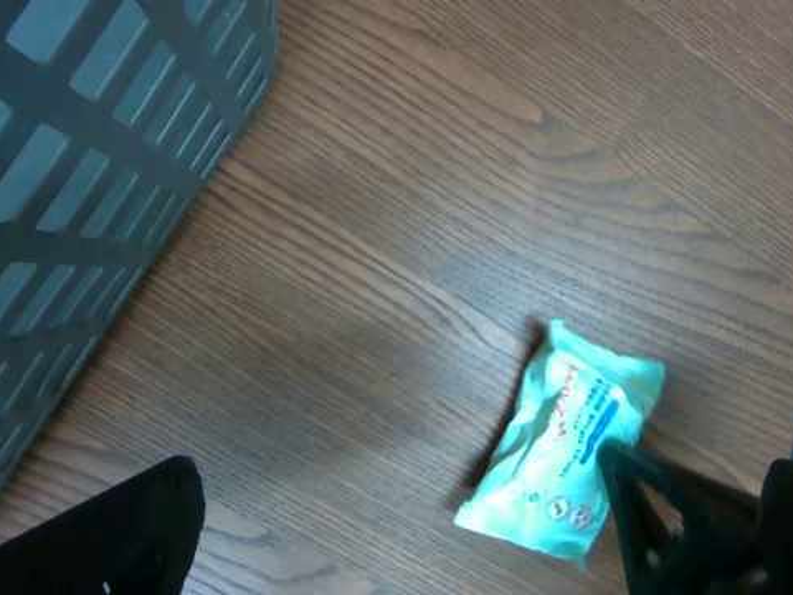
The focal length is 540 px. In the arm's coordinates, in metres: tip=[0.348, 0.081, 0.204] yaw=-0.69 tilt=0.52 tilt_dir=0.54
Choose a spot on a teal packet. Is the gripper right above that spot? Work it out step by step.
Teal packet: pixel (536, 506)
Going straight down, the gripper lands at: (402, 371)
Error right in the image: about 0.067 m
Error up in the image: about -0.068 m
Image right, in the arm's axes = (cos(yaw), sin(yaw)) = (cos(-0.69), sin(-0.69)) = (0.771, -0.637)
Image up, in the arm's axes = (-sin(yaw), cos(yaw)) = (0.637, 0.771)
Move = error right * image right + error up * image up = 0.067 * (0.771, -0.637) + (-0.068) * (0.637, 0.771) = (0.008, -0.095) m
Goal = tip + move = (0.348, 0.081) + (0.008, -0.095) = (0.356, -0.014) m
Distance to move = sqrt(0.008^2 + (-0.095)^2) = 0.095 m
Lined up (within 0.02 m)? 0.095 >= 0.02, so no
